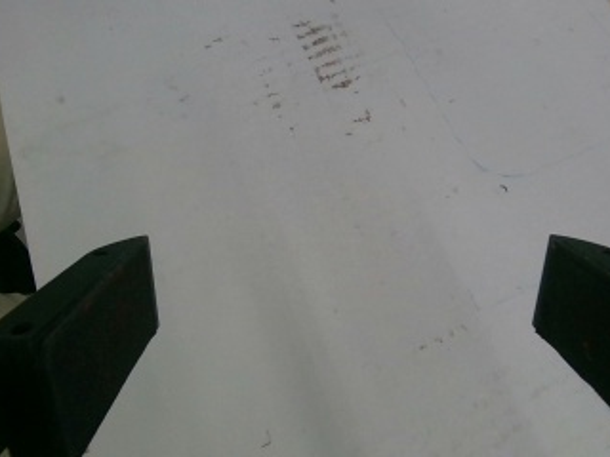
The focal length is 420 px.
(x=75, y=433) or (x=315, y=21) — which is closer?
(x=75, y=433)

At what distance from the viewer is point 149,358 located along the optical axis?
0.806 ft

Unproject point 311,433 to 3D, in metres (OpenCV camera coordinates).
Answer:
(0.004, 0.118, 0.237)

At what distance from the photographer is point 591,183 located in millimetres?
308

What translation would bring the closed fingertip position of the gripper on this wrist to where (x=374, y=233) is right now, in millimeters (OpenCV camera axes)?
(38, -3, 170)

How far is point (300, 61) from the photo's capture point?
0.329m

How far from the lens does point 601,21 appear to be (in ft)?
1.202

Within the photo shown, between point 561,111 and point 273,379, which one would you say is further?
point 561,111

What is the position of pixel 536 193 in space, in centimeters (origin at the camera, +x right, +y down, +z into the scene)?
(17.0, -2.6, 30.1)

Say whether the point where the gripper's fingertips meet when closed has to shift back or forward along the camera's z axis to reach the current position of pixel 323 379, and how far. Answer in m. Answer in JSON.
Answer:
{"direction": "forward", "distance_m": 0.136}

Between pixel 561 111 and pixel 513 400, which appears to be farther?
pixel 561 111

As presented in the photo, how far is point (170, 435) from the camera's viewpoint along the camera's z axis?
233mm

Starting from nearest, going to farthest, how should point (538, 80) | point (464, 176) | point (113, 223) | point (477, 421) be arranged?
point (477, 421) < point (113, 223) < point (464, 176) < point (538, 80)

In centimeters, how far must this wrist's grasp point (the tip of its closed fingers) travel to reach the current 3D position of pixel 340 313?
15.8

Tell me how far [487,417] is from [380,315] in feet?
0.282

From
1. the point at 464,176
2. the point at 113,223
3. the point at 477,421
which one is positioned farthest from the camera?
the point at 464,176

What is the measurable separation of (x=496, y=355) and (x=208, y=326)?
0.593 ft

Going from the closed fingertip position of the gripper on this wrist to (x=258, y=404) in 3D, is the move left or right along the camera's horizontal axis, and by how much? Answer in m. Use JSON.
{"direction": "left", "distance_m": 0.036}

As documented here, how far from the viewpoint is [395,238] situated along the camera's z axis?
0.282 m

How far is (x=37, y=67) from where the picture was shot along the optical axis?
0.312 m

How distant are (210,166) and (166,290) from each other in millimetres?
91

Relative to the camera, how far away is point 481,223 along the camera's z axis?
0.952 feet

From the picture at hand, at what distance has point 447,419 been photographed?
244 millimetres

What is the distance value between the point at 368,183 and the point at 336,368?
0.128 m

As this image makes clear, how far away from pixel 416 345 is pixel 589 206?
0.171 meters

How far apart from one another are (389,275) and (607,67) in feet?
0.893

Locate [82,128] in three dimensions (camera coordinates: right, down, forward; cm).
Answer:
(-16.0, -7.2, 29.7)
